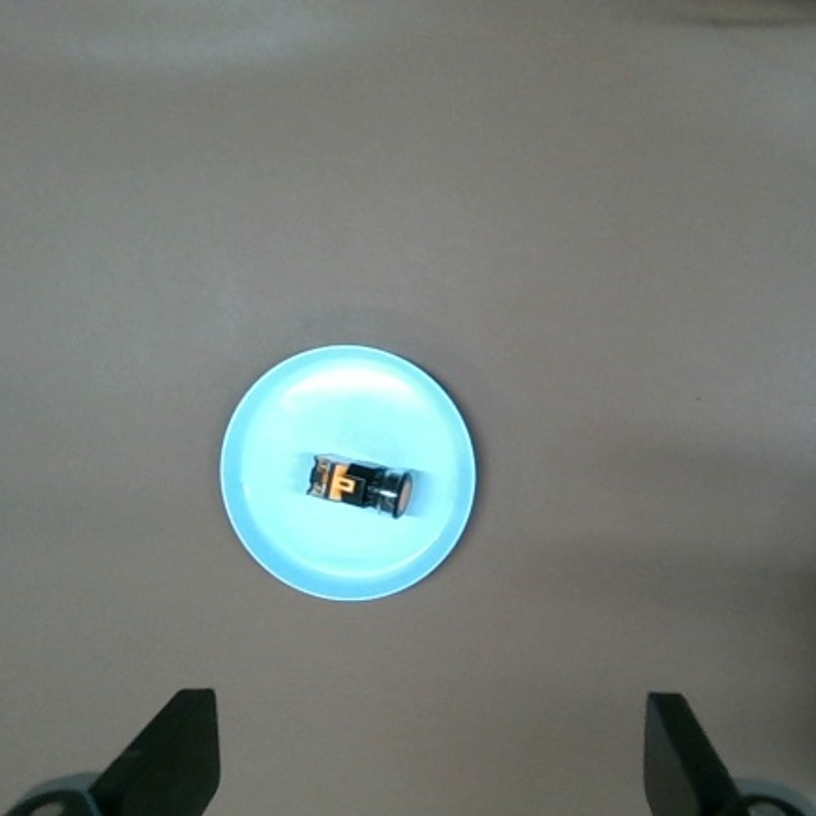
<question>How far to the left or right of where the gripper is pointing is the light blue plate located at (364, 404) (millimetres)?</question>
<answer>I need to move sideways to line up with the light blue plate located at (364, 404), and the move is 72 mm to the left.</answer>
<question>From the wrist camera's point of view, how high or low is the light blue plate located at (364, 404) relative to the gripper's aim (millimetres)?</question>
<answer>From the hand camera's perspective, the light blue plate located at (364, 404) is offset from the gripper centerline by 69 mm up.</answer>
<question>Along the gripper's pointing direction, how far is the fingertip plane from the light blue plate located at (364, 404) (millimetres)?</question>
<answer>The approach depth from the fingertips to the light blue plate located at (364, 404) is about 378 mm.</answer>
